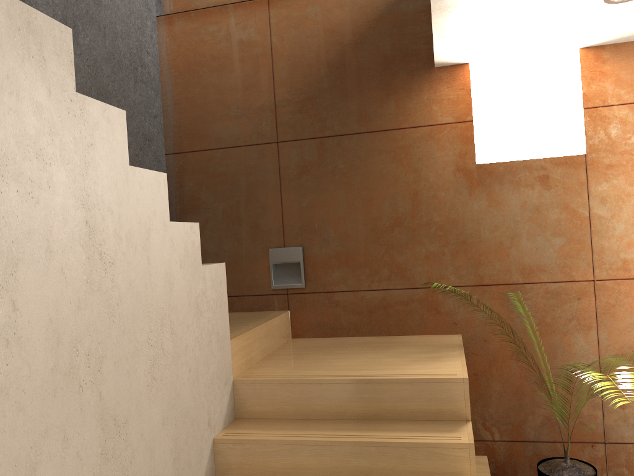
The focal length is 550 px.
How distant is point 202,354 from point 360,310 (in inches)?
54.0

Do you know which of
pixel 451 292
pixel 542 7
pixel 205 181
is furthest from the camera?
pixel 205 181

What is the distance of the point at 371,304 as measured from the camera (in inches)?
133

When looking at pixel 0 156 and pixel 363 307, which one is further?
pixel 363 307

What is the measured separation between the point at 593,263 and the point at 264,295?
1.97m

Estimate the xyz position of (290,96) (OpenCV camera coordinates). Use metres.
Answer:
(-0.17, -0.90, 3.49)

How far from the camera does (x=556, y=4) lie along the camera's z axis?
2.46 meters

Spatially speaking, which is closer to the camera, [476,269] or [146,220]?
[146,220]

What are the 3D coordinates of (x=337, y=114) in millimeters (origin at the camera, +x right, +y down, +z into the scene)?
(126, -767, 3425)

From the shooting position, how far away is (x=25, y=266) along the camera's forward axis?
4.37 ft

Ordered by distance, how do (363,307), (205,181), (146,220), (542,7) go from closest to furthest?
(146,220) → (542,7) → (363,307) → (205,181)

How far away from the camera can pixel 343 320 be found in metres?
3.43

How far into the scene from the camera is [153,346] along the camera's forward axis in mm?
1882

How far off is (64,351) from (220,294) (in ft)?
3.40

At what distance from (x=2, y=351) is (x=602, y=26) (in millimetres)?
2963

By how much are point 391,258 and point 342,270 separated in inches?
12.5

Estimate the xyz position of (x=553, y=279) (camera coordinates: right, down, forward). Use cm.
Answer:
(135, 24, 315)

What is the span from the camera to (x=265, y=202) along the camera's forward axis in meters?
3.54

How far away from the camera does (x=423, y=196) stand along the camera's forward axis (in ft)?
10.9

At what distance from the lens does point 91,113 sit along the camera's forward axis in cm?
163

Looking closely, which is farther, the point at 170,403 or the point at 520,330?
the point at 520,330

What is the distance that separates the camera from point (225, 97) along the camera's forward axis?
11.8ft

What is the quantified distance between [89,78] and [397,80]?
5.76ft
